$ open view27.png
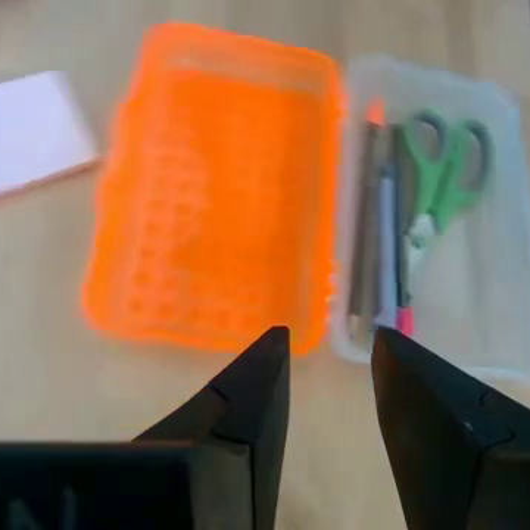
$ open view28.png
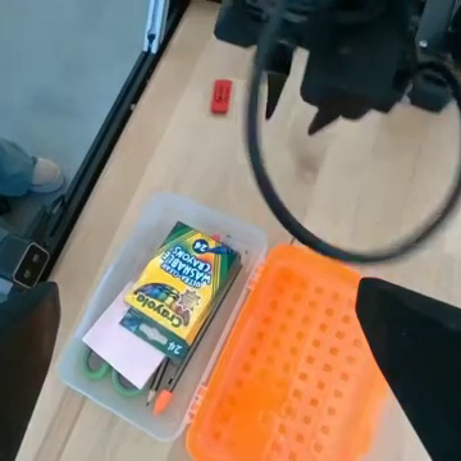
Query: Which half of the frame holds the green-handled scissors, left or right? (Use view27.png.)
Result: Right.
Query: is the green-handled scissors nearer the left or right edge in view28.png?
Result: Left.
